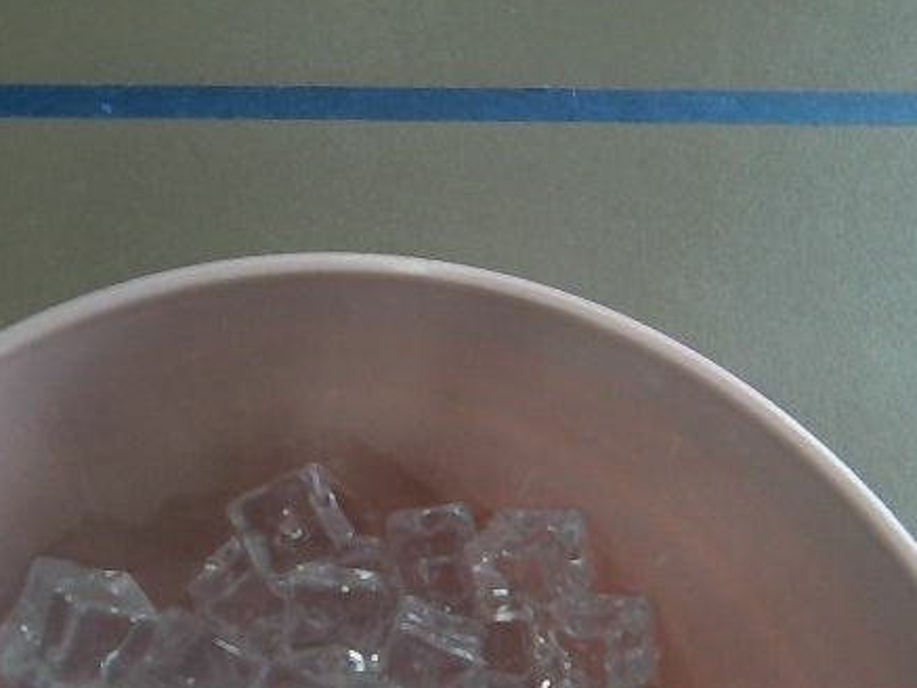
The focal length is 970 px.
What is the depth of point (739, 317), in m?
0.25
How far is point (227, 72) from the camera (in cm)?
26.6
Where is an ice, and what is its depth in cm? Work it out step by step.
Pixel: (80, 621)
Endpoints: (13, 606), (125, 664)
Size in pixels = √((125 − 13)² + (664 − 606)²) = 126 px
True size ≈ 2.5 cm
Depth = focal length × true size / size in pixels = 970 × 2.5 / 126 = 19.2 cm
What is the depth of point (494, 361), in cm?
16.4
